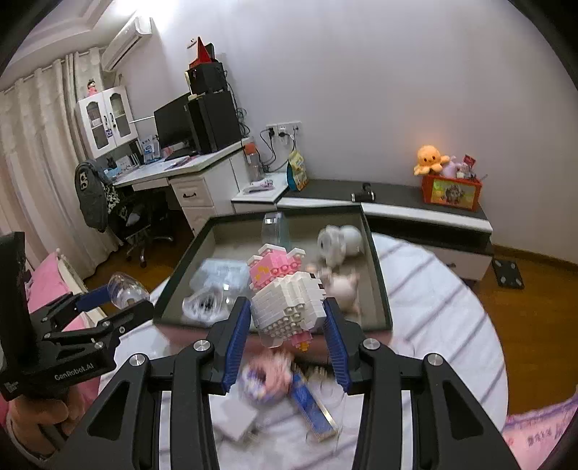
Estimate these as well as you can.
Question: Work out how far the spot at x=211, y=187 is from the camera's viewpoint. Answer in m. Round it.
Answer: 1.16 meters.

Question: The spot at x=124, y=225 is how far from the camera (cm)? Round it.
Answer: 152 centimeters.

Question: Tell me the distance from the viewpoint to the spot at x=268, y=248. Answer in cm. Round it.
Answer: 13 centimeters.

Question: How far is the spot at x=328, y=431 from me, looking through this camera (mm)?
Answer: 149 millimeters.

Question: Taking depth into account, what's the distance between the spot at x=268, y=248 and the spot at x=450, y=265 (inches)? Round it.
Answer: 46 inches.

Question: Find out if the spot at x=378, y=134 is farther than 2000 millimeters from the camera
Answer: No.

